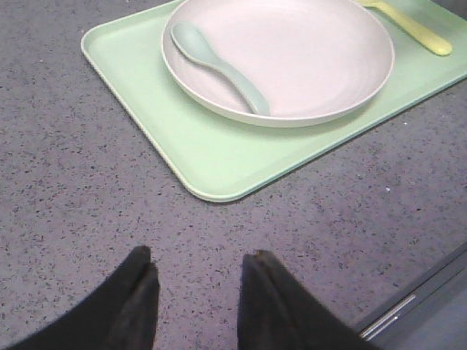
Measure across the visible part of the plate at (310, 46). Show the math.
Physical size ~ 21.8 cm
Opposite edges: (162, 43), (393, 63)
Size in pixels = sqrt((393 - 162)**2 + (63 - 43)**2) = 232 px
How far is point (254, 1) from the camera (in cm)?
51.1
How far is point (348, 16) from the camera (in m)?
0.479
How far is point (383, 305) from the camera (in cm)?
30.3
